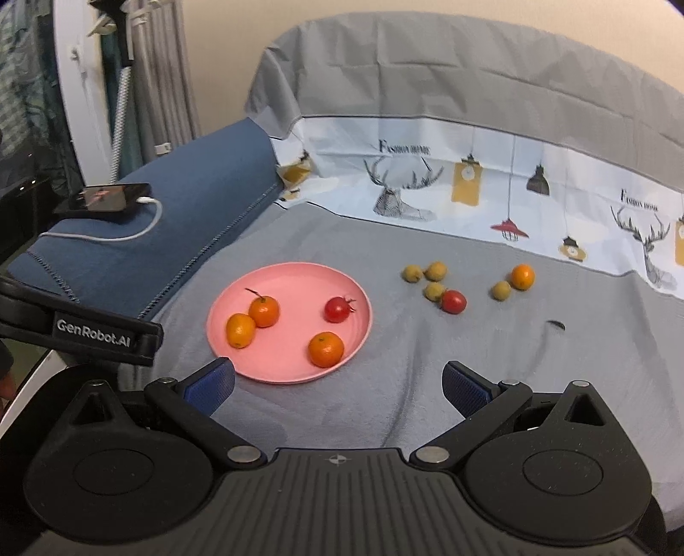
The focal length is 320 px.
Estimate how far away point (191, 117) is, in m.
0.930
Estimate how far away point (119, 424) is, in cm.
5.7
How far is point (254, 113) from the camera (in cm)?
69.3
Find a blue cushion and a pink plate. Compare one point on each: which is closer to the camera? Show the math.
Blue cushion: at (214, 184), depth ≈ 47.9 cm
Pink plate: at (276, 358), depth ≈ 35.0 cm
Depths: 35.0 < 47.9
Closer to the camera: pink plate
